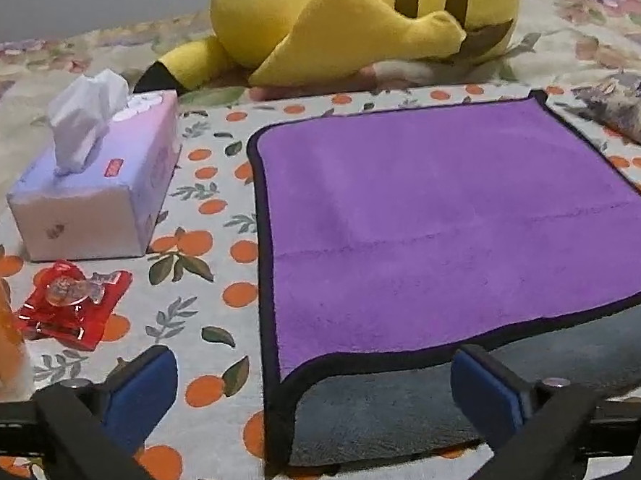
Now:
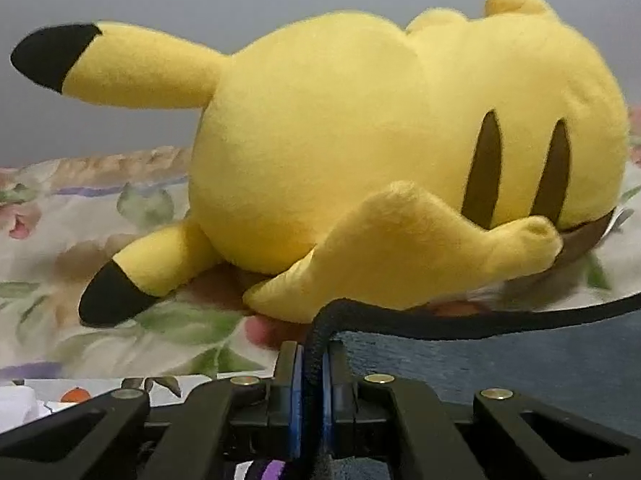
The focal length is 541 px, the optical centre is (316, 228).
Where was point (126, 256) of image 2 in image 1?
[166, 57]
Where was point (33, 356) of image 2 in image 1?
hidden
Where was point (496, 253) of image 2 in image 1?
[412, 30]
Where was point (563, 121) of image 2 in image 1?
out of view
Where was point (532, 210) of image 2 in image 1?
[442, 11]
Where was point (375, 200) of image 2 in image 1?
out of view
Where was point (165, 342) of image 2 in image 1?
[195, 104]
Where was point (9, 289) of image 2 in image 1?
hidden
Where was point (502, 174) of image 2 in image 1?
out of view
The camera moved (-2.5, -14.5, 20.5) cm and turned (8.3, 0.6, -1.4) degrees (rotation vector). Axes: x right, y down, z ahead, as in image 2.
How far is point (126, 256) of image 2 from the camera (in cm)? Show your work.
In image 1: (166, 57)
Lens distortion: too large to triangulate
Depth ≈ 43.3 cm
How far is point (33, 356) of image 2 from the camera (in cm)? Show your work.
In image 1: hidden, so can't triangulate
Depth ≈ 38.6 cm
